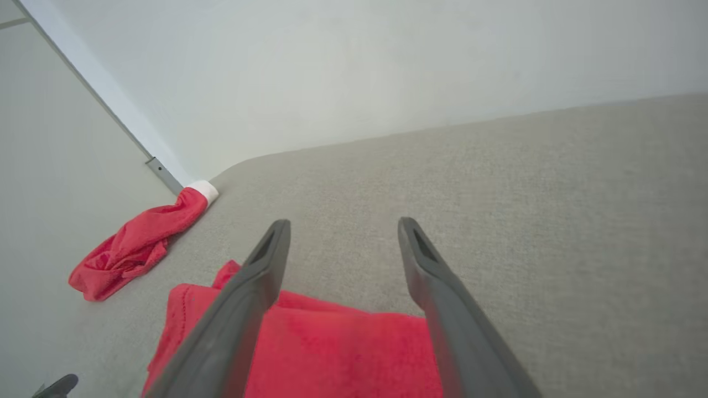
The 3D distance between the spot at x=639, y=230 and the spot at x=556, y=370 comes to 10 cm.
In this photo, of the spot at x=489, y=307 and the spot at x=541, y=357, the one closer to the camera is the spot at x=541, y=357.
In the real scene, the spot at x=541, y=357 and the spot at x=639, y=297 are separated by 6 cm, point to point.
